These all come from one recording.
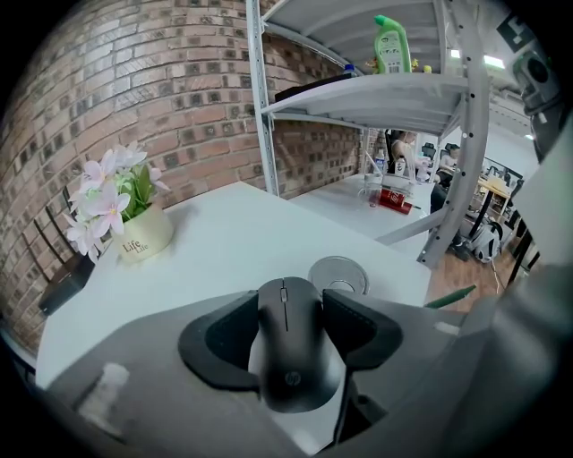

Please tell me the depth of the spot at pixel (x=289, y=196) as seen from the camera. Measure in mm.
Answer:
About 712 millimeters
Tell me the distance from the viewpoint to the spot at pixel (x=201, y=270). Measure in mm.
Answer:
About 157 millimeters
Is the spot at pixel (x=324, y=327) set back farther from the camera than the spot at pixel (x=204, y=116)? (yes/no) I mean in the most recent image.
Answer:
No
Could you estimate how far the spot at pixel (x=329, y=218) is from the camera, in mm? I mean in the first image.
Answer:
About 498 millimeters
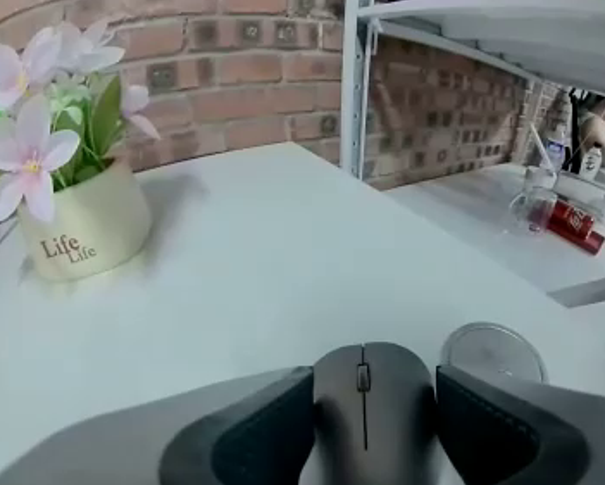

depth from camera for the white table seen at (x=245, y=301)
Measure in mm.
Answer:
About 179 millimeters
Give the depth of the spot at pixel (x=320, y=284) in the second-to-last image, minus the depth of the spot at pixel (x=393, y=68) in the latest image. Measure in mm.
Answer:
-380 millimeters
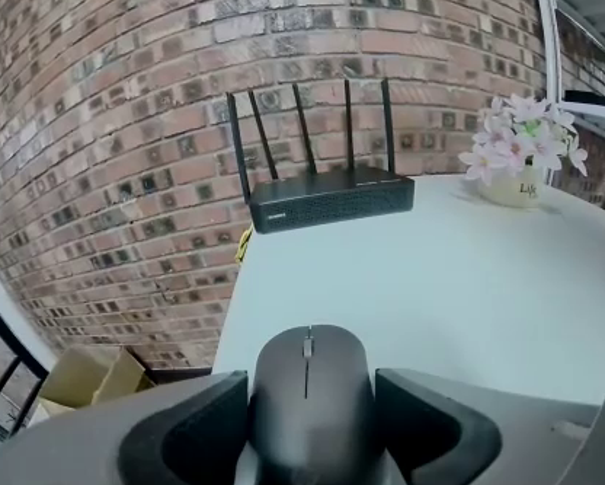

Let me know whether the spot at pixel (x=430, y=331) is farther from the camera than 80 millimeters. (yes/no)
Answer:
Yes
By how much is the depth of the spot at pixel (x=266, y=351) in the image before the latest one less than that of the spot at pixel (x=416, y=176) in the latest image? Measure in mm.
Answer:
362 millimeters
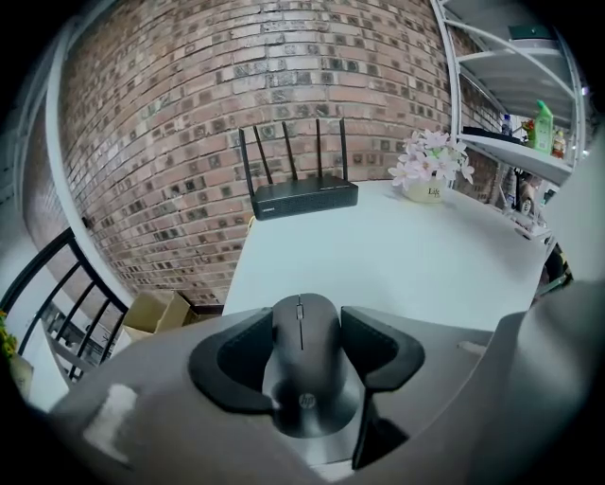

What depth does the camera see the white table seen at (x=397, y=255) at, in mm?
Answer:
About 180 millimeters
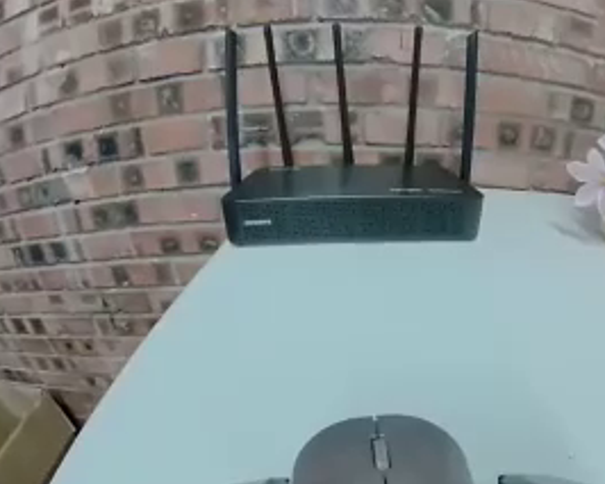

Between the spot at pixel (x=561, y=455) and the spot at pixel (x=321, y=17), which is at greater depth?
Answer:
The spot at pixel (x=321, y=17)
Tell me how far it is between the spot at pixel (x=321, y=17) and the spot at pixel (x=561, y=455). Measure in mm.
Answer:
About 567 millimeters
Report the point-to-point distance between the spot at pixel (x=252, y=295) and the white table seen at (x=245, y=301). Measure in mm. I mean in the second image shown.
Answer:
About 6 millimeters
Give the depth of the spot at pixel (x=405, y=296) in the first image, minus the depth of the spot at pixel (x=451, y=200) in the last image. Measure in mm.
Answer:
-192 millimeters
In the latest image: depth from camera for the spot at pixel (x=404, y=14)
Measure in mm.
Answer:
About 453 millimeters
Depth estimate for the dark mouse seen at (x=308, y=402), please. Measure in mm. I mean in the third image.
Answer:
About 75 millimeters
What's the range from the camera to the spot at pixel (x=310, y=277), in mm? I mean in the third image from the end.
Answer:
About 203 millimeters
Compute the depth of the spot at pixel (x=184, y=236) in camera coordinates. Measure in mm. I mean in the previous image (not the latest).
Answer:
About 556 millimeters
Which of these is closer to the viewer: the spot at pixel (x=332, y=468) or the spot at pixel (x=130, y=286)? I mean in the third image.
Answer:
The spot at pixel (x=332, y=468)
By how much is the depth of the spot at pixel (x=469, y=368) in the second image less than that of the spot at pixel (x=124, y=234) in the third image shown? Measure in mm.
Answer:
477 millimeters
